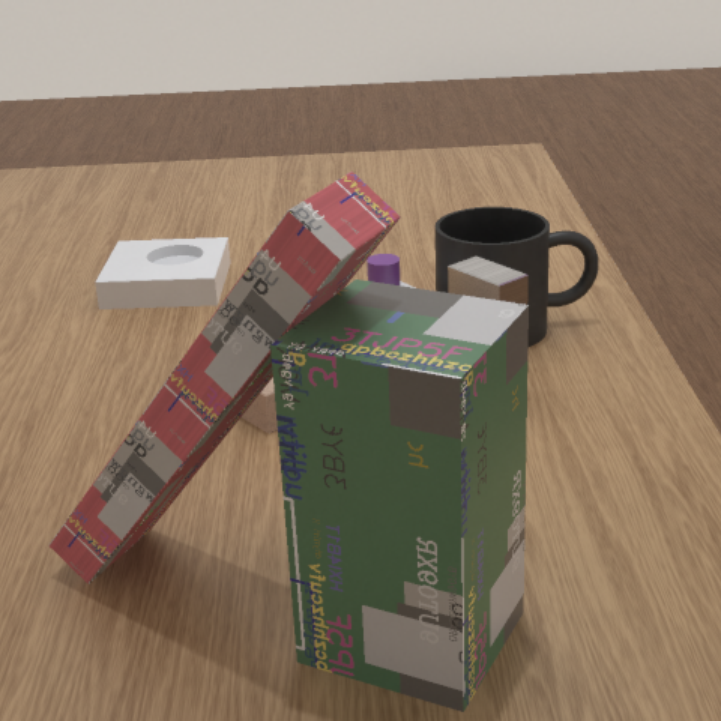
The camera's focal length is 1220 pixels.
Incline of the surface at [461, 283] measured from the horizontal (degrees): 90
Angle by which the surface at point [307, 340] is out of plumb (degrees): 90
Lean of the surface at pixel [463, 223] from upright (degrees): 0
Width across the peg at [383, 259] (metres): 0.022
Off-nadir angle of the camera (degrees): 64
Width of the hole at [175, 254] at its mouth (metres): 0.044
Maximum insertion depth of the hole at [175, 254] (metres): 0.009
